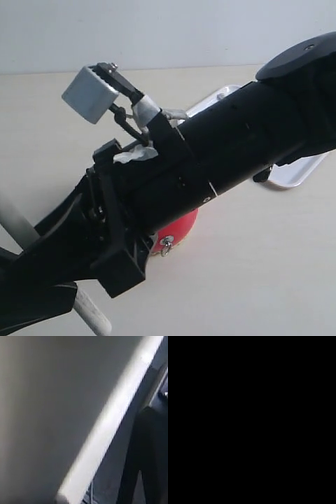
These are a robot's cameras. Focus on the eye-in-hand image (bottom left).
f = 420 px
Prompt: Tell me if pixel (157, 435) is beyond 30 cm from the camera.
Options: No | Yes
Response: Yes

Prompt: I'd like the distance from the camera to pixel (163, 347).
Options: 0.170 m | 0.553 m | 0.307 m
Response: 0.553 m

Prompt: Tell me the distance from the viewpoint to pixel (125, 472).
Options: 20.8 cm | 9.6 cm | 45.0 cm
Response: 45.0 cm

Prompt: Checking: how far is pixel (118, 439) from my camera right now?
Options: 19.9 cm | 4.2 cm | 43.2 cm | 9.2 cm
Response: 43.2 cm

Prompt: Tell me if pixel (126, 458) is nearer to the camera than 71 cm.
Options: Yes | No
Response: Yes

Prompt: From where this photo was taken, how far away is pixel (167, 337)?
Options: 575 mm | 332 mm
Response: 575 mm

